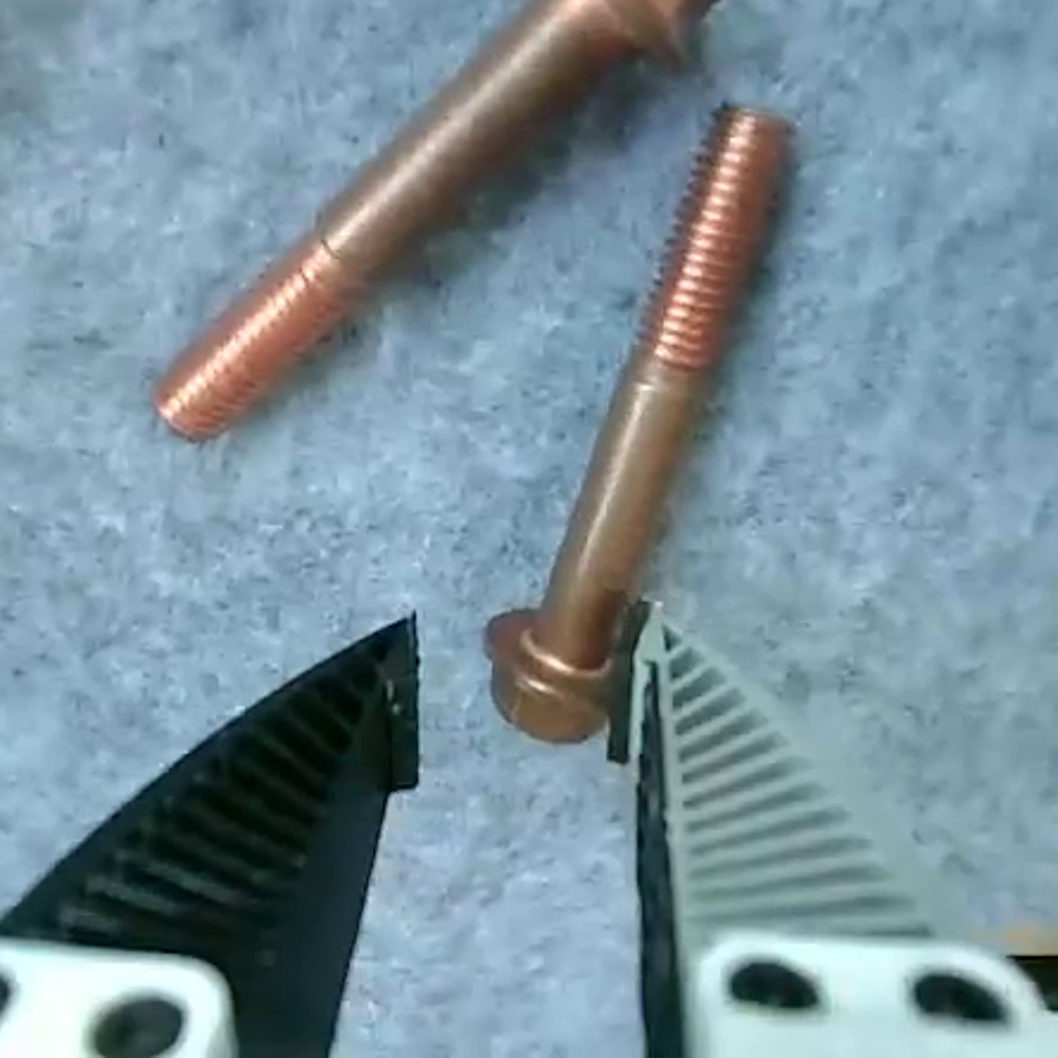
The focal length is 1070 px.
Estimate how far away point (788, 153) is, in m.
0.110
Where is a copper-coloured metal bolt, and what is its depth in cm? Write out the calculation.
Location: (631, 464)
Edge pixels: (528, 734), (740, 107)
Apparent size = sqrt((740 - 528)^2 + (734 - 107)^2) = 662 px
Real size ≈ 7.4 cm
Depth = focal length * real size / apparent size = 1070 * 7.4 / 662 = 12.0 cm
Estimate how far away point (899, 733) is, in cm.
14.5
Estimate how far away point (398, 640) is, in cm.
12.1
